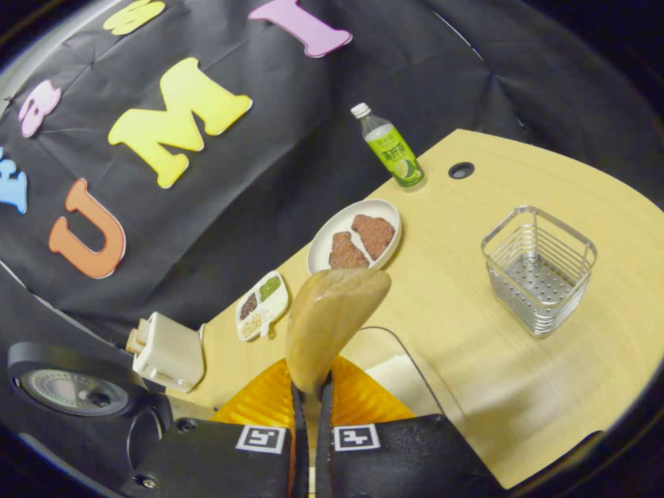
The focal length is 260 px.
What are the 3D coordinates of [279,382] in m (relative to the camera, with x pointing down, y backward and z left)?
(0.072, -0.104, 0.023)

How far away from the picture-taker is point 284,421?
0.073 meters

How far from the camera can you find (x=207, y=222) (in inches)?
25.51

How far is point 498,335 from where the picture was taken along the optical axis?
22.8cm

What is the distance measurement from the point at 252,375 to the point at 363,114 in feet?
1.915

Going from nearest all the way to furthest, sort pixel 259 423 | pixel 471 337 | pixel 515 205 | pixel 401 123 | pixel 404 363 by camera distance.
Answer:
pixel 259 423 < pixel 471 337 < pixel 404 363 < pixel 515 205 < pixel 401 123

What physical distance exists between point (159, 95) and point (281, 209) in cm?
53.8

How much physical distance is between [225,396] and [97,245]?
2.119 ft

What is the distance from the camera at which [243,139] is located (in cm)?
57.7

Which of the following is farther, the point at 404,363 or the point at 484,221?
the point at 484,221

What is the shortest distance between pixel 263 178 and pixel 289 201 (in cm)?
10.3

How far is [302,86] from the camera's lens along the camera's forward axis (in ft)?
1.750

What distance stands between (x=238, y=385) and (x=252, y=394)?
43.0 cm

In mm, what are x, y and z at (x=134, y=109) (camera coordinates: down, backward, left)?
(-459, -442, 535)

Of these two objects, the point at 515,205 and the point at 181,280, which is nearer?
the point at 515,205

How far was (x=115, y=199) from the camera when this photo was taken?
52.8 cm

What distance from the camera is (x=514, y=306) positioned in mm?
217

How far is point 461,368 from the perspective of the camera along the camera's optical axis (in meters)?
0.231

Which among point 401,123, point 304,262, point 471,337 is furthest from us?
point 401,123

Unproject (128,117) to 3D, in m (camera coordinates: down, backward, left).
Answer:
(-0.435, -0.446, 0.554)

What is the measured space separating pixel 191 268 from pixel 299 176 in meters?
0.445

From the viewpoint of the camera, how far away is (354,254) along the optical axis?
461 mm

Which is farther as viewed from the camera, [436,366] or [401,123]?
[401,123]
